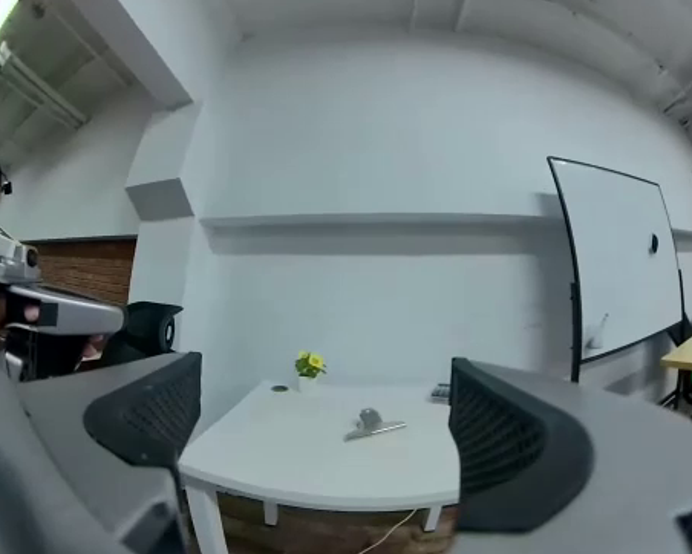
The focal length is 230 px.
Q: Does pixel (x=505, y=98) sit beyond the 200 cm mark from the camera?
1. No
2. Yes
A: 1.
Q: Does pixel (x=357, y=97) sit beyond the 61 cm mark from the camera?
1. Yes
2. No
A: 1.
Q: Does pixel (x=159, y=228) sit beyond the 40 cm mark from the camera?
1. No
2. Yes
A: 2.
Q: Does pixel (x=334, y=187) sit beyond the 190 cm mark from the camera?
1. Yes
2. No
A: 2.
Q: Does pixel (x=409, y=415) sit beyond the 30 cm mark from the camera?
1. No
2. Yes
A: 2.
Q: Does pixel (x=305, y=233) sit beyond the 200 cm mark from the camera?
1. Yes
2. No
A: 2.
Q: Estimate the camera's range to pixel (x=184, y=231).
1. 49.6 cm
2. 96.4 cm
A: 2.
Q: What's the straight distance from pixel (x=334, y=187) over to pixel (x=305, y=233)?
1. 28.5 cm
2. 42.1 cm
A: 1.
